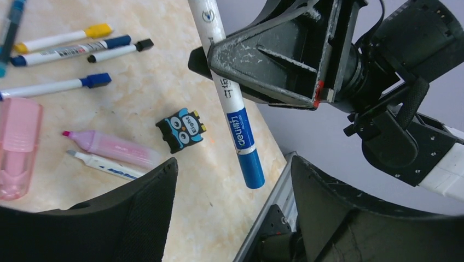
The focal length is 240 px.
How close are the fingertips to the pink highlighter @ (103, 144), distance-wise?
(A) 16.6 centimeters
(B) 9.1 centimeters
A
How far ahead of the fingertips is the white pen @ (102, 164), measured along the gripper's pointing direction?
(A) 4.7 centimeters
(B) 7.9 centimeters
(C) 13.5 centimeters
A
I need to line up with the white pen @ (102, 164). How far sideways?
(A) right: 13.6 centimeters
(B) left: 13.6 centimeters
B
